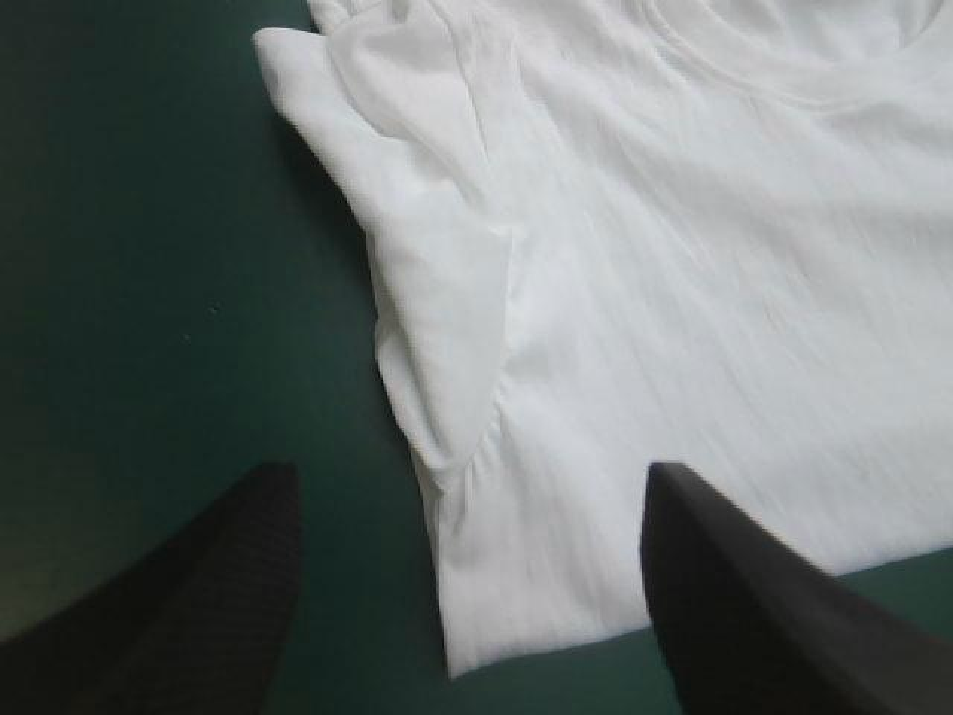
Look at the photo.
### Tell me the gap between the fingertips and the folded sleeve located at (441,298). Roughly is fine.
The gap is 0.17 meters.

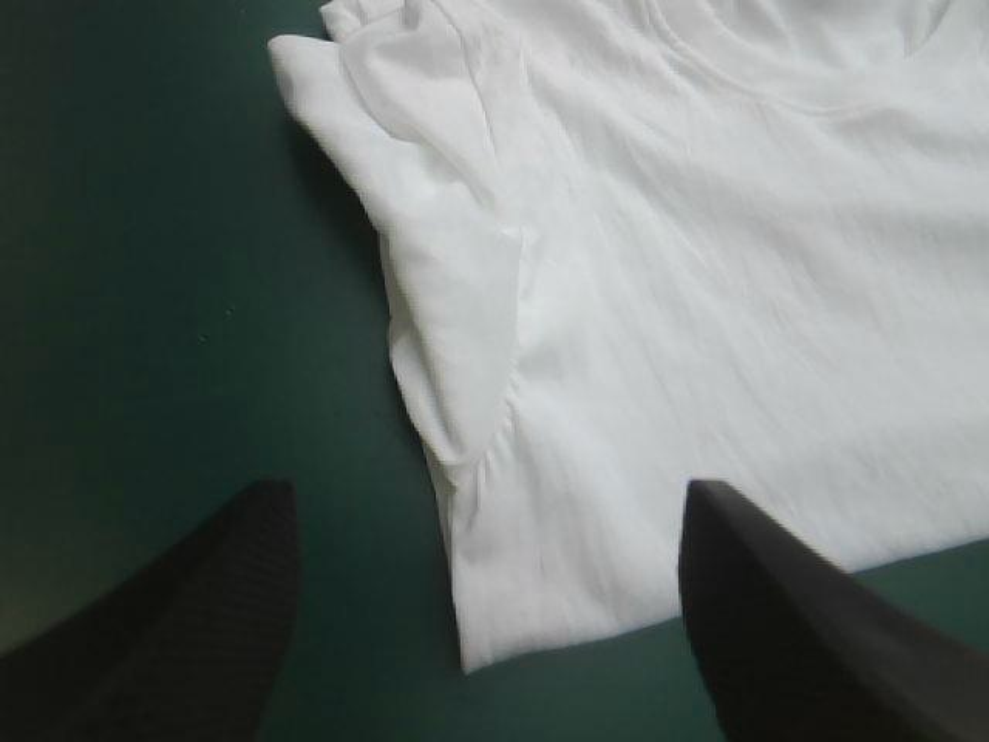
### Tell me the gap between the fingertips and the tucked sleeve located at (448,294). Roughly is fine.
The gap is 0.18 meters.

